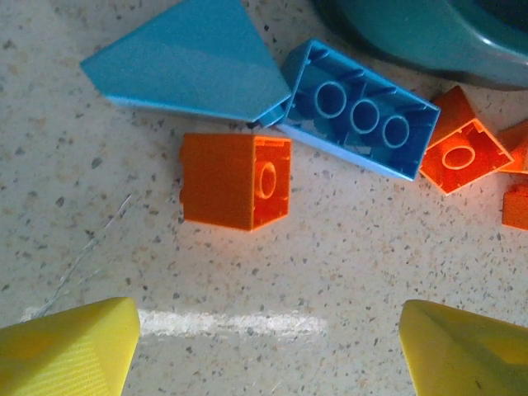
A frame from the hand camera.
1. How far must the end effector travel sideways and vertically to aim directly at the light blue hollow brick at pixel (360, 119)? (in mm)
36 millimetres right / 43 millimetres up
2. need the TCP aimed at the orange square brick at pixel (237, 181), camera frame up or down?
up
3. If I wanted my jaws lined up with the orange square brick at pixel (237, 181), how far would I slide sideways? (in mm)
11 millimetres left
4. How far ahead of the fingertips is the orange square brick at pixel (237, 181), measured along the gripper's pointing direction? (in mm)
29 millimetres
5. Up or down from the gripper's aim in the wrist cam: how far to the dark teal plastic tub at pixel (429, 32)? (in mm)
74 millimetres up
6. Would you need to slide right to line up with the dark teal plastic tub? Return a boolean.
true
7. How much more must the gripper move forward for its fingers to be level with the light blue hollow brick at pixel (360, 119)? (in mm)
61 millimetres
